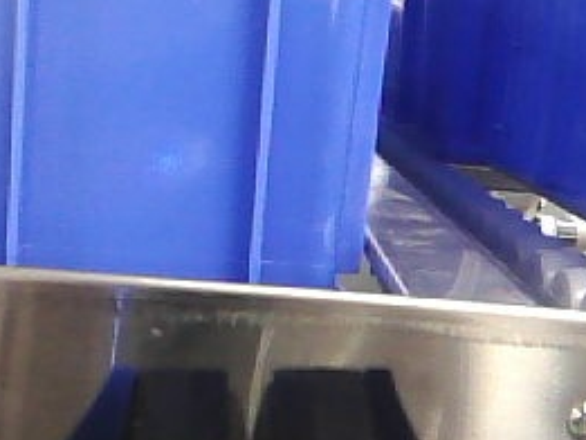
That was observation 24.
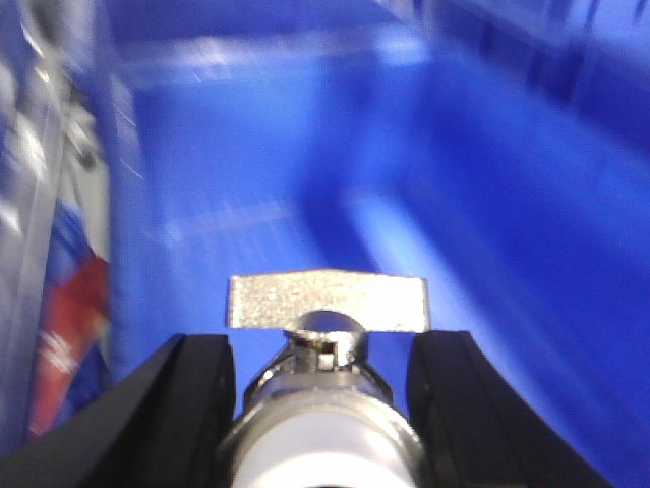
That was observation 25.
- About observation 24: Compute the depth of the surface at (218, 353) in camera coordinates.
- 294 millimetres
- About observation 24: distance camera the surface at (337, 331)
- 293 millimetres
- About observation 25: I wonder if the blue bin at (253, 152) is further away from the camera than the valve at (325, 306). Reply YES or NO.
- YES
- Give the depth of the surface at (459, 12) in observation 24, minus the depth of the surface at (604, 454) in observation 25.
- 412 millimetres
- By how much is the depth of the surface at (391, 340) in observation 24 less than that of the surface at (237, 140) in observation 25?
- 170 millimetres
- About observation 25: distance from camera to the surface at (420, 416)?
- 95 millimetres
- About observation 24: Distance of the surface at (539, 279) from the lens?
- 370 millimetres
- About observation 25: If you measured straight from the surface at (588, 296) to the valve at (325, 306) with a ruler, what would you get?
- 339 millimetres
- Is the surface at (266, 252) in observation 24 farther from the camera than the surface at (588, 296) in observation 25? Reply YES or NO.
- NO
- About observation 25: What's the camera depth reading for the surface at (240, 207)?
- 486 millimetres
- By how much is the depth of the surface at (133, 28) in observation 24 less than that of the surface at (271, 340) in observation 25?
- 129 millimetres
